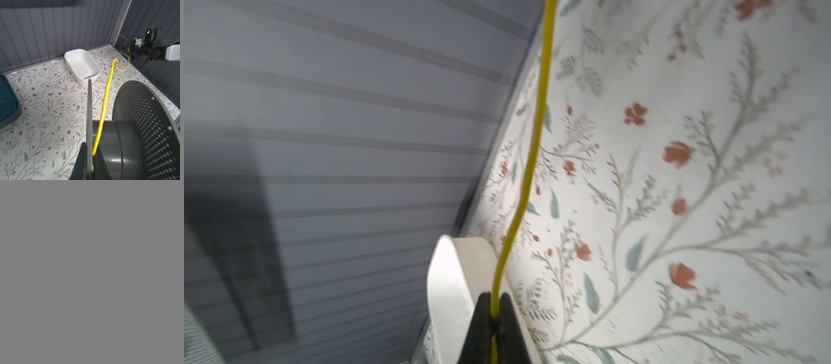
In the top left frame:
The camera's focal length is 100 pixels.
How far from the white tray at (69, 54) is the point at (86, 67)?
[A] 0.137 m
[B] 0.066 m
[C] 0.582 m
[D] 0.282 m
A

So which is further, the point at (171, 127) or the point at (93, 53)?
[A] the point at (93, 53)
[B] the point at (171, 127)
A

Need depth of the white tray at (69, 54) from the camera.
[A] 0.669 m
[B] 1.274 m
[C] 0.352 m
A

distance the point at (50, 70) and the point at (59, 149)
[A] 1.431 m
[B] 0.777 m
[C] 0.422 m
[D] 0.229 m
C

Between the point at (34, 174) and the point at (134, 73), which is at greater depth?
[A] the point at (134, 73)
[B] the point at (34, 174)
A

Out of the point at (50, 70) and the point at (59, 149), which is closer in?
[A] the point at (59, 149)
[B] the point at (50, 70)
A

Report the depth value at the point at (86, 67).
[A] 0.461 m
[B] 0.201 m
[C] 0.697 m
[D] 0.304 m
C

